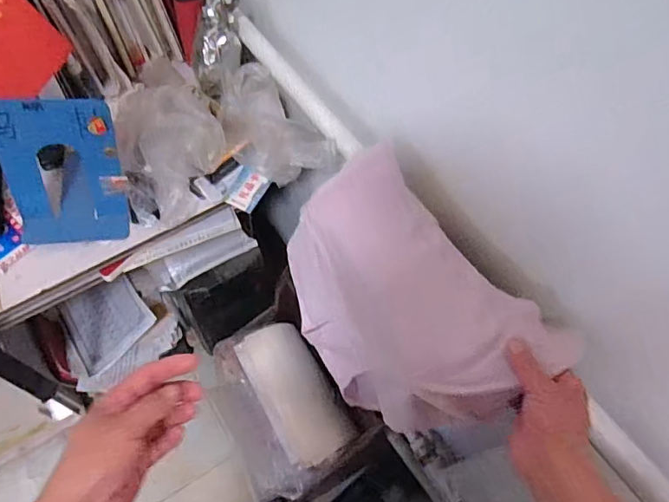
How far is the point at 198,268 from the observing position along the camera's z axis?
99.1 centimetres

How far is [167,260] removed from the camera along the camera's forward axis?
0.963m

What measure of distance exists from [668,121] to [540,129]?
0.165 m

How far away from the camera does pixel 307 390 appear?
84.9cm

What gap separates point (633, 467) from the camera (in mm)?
581

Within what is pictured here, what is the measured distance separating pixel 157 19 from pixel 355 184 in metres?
0.540

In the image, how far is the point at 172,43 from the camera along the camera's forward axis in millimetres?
964

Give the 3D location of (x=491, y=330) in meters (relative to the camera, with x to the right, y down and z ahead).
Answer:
(0.164, 0.084, 0.571)

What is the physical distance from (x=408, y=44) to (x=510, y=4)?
16.5 cm

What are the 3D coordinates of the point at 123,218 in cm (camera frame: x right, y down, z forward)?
(-33.8, -5.3, 81.7)

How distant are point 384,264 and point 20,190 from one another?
53.7 cm

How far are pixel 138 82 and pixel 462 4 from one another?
1.903 ft

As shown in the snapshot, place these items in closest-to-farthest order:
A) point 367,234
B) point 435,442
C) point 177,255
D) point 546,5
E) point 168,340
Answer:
point 367,234, point 546,5, point 177,255, point 435,442, point 168,340

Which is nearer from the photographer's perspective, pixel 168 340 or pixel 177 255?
pixel 177 255

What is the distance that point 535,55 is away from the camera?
73.2 cm

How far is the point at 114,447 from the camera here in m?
0.379

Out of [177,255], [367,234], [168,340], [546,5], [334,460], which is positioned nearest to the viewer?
[367,234]

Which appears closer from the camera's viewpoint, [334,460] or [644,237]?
[644,237]

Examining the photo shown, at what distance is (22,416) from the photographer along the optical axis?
122.5 cm

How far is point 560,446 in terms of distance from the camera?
1.572 ft

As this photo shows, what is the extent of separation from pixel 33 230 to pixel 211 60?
39.3 cm

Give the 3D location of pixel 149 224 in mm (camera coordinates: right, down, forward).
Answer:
(-287, -41, 792)

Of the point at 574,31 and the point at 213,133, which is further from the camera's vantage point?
the point at 213,133
